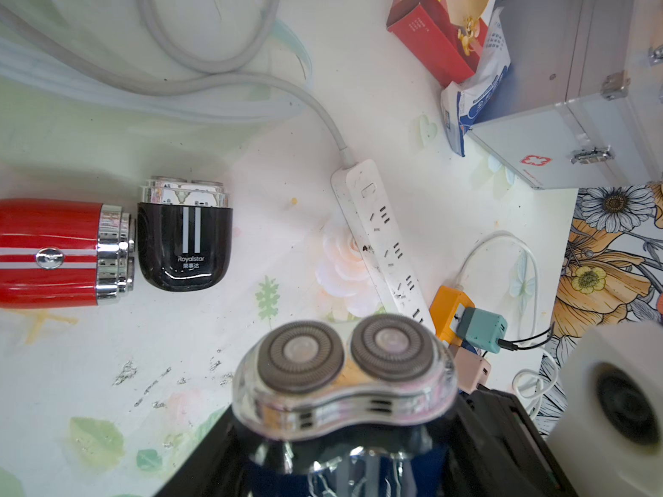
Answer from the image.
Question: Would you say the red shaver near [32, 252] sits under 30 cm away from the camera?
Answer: Yes

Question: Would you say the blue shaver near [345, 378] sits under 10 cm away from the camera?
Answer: Yes

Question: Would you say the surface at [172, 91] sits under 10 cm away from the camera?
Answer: No

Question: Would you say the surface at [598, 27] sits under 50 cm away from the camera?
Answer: Yes

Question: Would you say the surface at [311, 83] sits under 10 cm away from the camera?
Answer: No

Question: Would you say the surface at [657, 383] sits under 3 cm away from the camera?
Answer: No

